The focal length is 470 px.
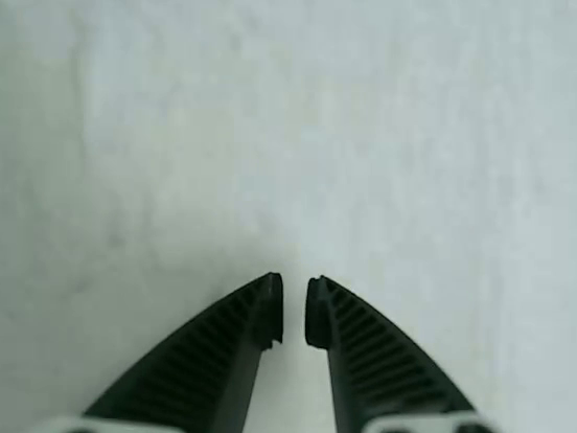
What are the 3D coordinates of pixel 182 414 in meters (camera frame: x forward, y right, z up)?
(0.084, -0.019, -0.035)

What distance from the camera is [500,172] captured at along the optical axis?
0.482 feet

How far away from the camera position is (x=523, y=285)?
0.144 meters

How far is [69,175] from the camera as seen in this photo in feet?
0.447

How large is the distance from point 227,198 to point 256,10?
58 mm

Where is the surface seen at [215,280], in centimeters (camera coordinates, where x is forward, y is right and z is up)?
(13.7, -2.1, -1.9)

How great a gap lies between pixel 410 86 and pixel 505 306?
75 millimetres

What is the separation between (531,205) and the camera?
14.7cm

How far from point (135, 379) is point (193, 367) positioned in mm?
11

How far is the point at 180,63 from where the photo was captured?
0.467 ft

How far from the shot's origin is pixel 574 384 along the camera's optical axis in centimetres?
14.2

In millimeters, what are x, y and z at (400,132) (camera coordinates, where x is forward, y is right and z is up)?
(146, 35, 26)

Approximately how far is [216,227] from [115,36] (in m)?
0.063

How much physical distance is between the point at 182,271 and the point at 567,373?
0.122 metres

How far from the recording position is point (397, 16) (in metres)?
0.149

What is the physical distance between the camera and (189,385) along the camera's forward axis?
9.0cm

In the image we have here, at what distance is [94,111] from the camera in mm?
139

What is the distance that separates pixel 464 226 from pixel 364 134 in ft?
0.139
